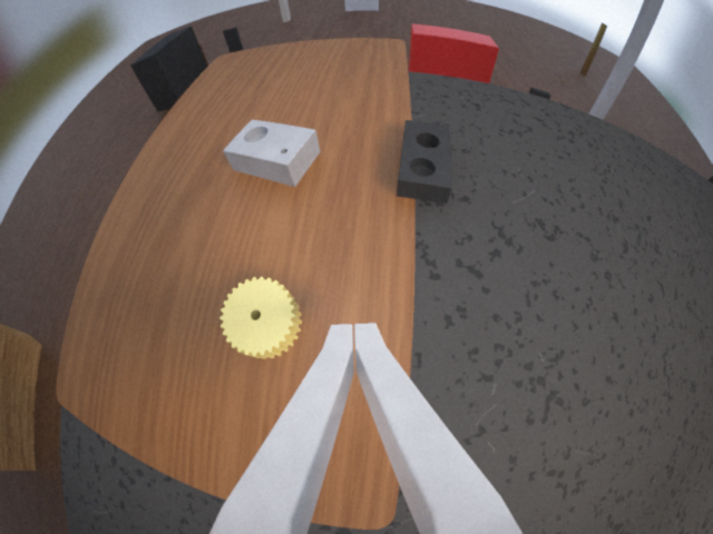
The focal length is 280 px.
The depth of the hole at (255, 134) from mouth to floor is 0.8cm.
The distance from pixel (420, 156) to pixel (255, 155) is 12.1cm.
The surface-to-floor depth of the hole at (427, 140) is 1.2cm.
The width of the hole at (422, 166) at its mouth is 1.8cm.
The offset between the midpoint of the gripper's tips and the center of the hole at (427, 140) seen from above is 15.6cm.
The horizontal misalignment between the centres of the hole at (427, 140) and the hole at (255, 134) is 13.5cm.
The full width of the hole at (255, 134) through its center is 2.0cm.
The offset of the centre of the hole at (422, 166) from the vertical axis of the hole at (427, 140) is 3.0cm.
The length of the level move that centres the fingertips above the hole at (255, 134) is 17.7cm.
